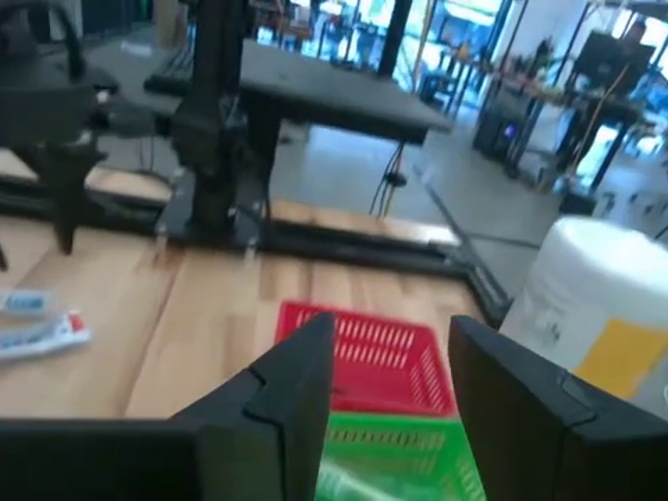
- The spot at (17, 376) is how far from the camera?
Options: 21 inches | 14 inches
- 14 inches
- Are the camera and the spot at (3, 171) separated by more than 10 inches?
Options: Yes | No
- Yes
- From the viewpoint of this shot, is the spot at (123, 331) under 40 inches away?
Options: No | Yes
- Yes
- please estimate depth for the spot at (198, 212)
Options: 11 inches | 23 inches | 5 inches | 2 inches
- 23 inches
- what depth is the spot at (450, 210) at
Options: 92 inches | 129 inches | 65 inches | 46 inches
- 129 inches
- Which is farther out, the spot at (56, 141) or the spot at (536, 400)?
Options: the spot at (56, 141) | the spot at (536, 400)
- the spot at (56, 141)
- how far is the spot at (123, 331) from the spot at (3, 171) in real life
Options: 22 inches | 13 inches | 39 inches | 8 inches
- 13 inches
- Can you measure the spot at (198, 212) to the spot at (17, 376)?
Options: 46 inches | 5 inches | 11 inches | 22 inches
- 11 inches
